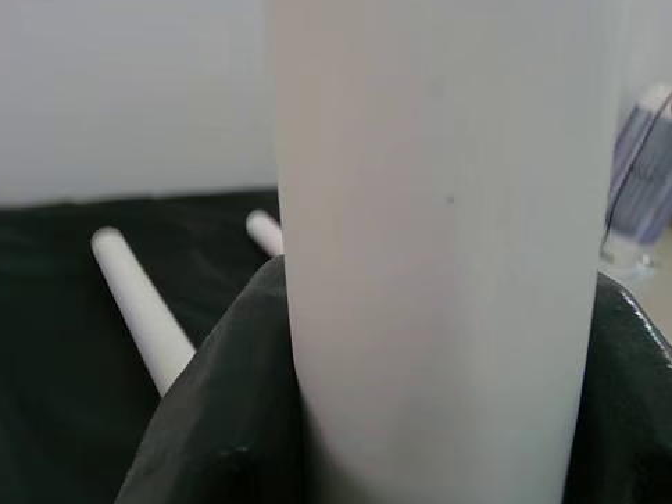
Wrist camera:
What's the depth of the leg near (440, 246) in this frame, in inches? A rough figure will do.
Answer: ~2 inches
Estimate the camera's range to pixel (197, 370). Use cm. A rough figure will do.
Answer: ~7 centimetres
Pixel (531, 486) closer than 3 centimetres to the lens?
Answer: No
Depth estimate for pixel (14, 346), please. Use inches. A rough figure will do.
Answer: ~15 inches
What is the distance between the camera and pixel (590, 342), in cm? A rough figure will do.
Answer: ~7 centimetres
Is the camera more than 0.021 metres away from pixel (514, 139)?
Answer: Yes
